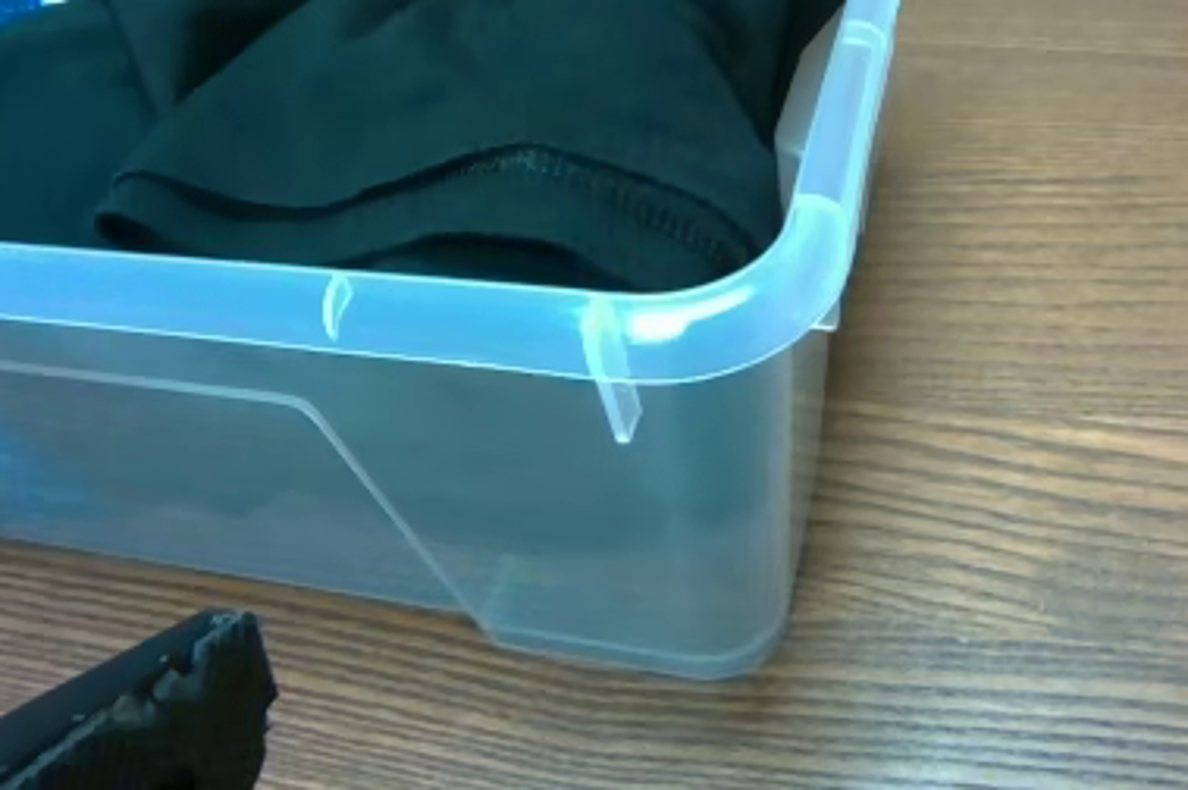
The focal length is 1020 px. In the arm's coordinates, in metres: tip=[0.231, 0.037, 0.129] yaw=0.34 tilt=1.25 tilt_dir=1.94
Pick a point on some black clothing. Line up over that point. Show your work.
Black clothing: pixel (465, 20)
Where the gripper would land: below the image
Error right in the image ≈ -0.055 m
Error up in the image ≈ 0.140 m
Image right, in the arm's axes = (cos(yaw), sin(yaw)) = (cos(0.34), sin(0.34)) = (0.943, 0.333)
Image up, in the arm's axes = (-sin(yaw), cos(yaw)) = (-0.333, 0.943)
Move = error right × image right + error up × image up = -0.055 × (0.943, 0.333) + 0.140 × (-0.333, 0.943) = (-0.098, 0.114) m
New position = tip + move = (0.231, 0.037) + (-0.098, 0.114) = (0.133, 0.151) m
Length of the move = √((-0.098)² + 0.114²) = 0.150 m
Lined up before the move (within 0.02 m)? 0.150 ≥ 0.02, so no
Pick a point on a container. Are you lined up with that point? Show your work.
Container: pixel (681, 333)
Where the gripper would land: below the image
Error right in the image ≈ -0.009 m
Error up in the image ≈ 0.054 m
Image right, in the arm's axes = (cos(yaw), sin(yaw)) = (cos(0.34), sin(0.34)) = (0.943, 0.333)
Image up, in the arm's axes = (-sin(yaw), cos(yaw)) = (-0.333, 0.943)
Move = error right × image right + error up × image up = -0.009 × (0.943, 0.333) + 0.054 × (-0.333, 0.943) = (-0.026, 0.048) m
New position = tip + move = (0.231, 0.037) + (-0.026, 0.048) = (0.205, 0.085) m
Length of the move = √((-0.026)² + 0.048²) = 0.055 m
Lined up (within 0.02 m)? 0.055 ≥ 0.02, so no
